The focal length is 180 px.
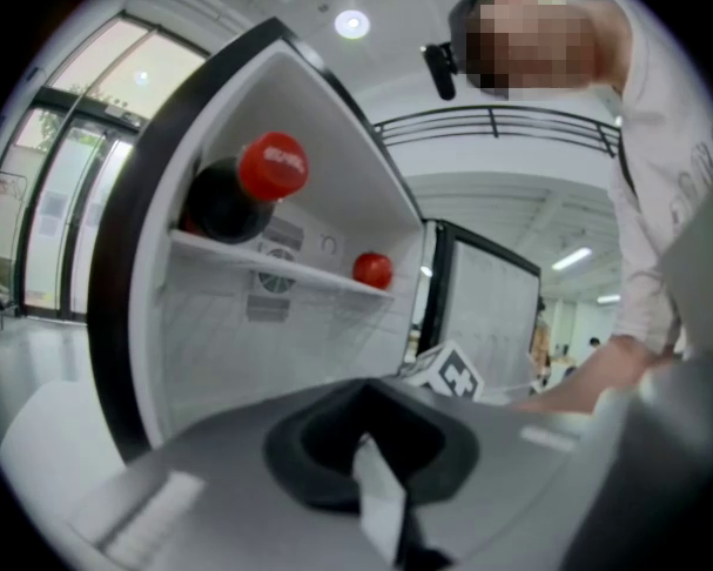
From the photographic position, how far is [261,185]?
2.49 inches

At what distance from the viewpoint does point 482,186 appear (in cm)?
147.0

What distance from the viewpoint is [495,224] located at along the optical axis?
2341mm

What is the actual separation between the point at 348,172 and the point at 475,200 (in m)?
2.637

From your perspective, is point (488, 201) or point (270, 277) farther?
point (488, 201)

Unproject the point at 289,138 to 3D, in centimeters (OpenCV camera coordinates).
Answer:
(-3.0, -6.5, 6.3)

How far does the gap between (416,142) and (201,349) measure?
2.724m

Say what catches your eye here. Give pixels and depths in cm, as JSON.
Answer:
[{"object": "marker cube", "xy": [450, 369], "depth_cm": 14.3}]

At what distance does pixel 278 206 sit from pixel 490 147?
7.204ft

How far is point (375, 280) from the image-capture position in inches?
12.44

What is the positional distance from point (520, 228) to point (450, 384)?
339.9 centimetres

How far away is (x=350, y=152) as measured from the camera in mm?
183

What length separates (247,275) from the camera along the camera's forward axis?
28.0 centimetres

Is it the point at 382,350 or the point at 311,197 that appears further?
the point at 382,350

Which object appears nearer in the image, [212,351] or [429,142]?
[212,351]

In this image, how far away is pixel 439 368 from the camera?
0.138 meters

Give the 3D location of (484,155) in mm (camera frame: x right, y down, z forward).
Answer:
(1254, -1307, 1290)

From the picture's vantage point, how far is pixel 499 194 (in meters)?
1.734
